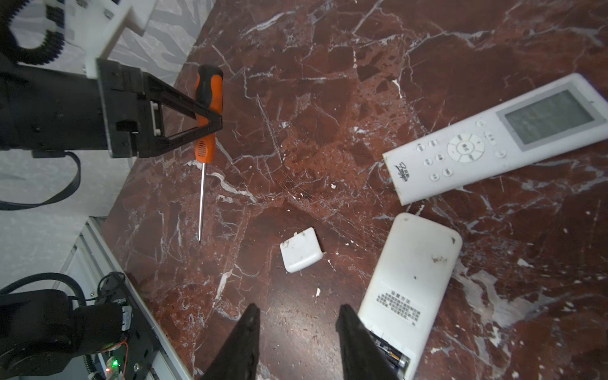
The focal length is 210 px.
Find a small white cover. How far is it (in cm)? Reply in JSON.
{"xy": [301, 250], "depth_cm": 25.0}
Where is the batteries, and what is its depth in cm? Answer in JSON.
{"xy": [393, 357], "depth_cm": 17.9}
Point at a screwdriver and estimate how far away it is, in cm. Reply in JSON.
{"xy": [207, 98], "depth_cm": 23.3}
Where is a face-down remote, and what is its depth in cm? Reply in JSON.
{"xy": [411, 279], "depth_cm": 18.4}
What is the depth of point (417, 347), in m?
0.171
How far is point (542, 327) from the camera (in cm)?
15.5
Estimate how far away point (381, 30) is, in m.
0.286
